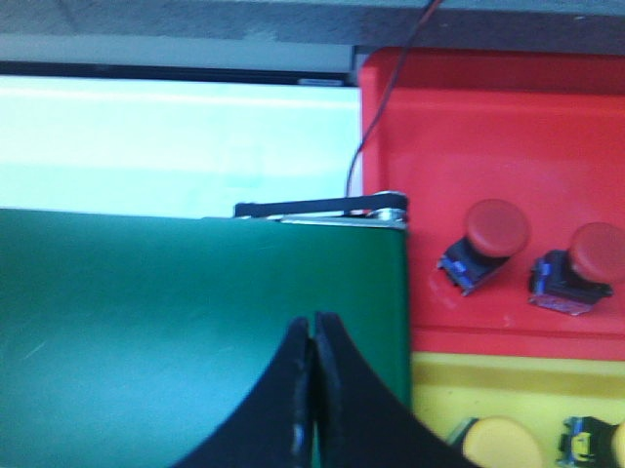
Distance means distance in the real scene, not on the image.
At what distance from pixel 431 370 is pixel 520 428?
0.240 ft

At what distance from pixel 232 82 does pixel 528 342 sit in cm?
32.6

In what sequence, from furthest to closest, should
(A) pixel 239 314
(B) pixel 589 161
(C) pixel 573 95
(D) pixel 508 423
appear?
(C) pixel 573 95
(B) pixel 589 161
(A) pixel 239 314
(D) pixel 508 423

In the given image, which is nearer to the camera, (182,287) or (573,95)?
(182,287)

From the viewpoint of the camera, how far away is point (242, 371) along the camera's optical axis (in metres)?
0.259

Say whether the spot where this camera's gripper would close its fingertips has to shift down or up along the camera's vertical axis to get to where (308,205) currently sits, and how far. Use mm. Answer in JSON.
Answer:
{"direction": "up", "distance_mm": 43}

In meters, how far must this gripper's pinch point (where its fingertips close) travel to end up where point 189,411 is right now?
0.163

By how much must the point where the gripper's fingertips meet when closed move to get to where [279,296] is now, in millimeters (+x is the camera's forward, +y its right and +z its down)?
(160, -20, 11)

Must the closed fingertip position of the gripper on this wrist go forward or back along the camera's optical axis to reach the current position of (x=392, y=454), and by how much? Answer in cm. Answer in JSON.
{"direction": "back", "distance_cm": 5.5}

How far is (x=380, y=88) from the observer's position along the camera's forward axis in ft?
1.301

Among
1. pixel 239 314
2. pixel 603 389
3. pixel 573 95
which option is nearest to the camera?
pixel 239 314

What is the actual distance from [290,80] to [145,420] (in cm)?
30.8

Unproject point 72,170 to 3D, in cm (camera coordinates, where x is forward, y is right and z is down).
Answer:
(39.9, -19.5, -4.3)

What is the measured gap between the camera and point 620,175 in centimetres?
38.6

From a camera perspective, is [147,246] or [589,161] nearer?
[147,246]

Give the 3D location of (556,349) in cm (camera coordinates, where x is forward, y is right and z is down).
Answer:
(30.0, 15.3, 7.9)

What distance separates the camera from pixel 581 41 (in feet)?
1.186

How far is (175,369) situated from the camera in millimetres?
260

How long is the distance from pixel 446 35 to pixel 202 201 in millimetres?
227

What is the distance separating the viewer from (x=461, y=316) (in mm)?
338

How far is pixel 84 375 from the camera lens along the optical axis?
25.9 centimetres

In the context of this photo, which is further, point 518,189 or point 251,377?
point 518,189

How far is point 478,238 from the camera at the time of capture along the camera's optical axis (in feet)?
0.930

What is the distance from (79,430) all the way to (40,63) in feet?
1.124

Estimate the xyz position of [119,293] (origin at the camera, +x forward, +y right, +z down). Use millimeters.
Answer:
(278, -109, 41)

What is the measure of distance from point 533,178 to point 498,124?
5.7cm

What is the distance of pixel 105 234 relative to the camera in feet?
0.964
